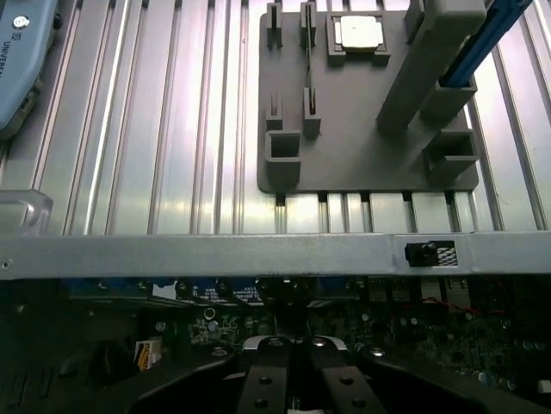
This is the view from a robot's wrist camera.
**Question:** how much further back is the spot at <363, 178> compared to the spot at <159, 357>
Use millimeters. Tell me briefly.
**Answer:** Estimated 67 mm.

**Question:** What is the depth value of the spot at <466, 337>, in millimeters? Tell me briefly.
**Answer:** Depth: 259 mm.

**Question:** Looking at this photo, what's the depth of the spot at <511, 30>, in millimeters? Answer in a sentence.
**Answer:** It's roughly 384 mm from the lens.

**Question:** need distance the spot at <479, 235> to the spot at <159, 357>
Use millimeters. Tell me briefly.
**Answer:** Looks like 230 mm.

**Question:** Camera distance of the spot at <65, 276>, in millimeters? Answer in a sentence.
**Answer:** The depth is 130 mm.

